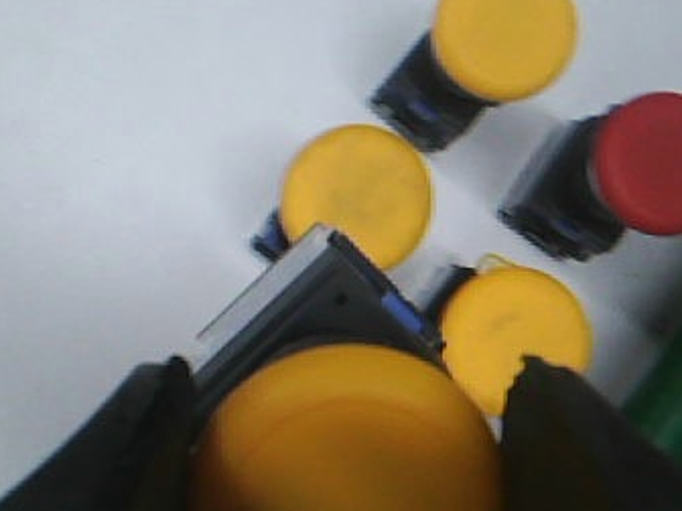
Tell me the distance from the viewpoint to point [678, 339]. (Unit: m) Just the number.
Answer:
0.268
Would point [319, 272] be farther from the viewpoint than point [597, 53]?
Answer:
no
Depth estimate for point [33, 339], please. (Unit: m) Just the number.
Answer:
0.302
camera to point [514, 307] distance pls
(Unit: m) Just the number.
Answer:
0.248
Length of the straight line joining point [356, 161] and point [678, 339] (m)? Just the number.
Answer:
0.101
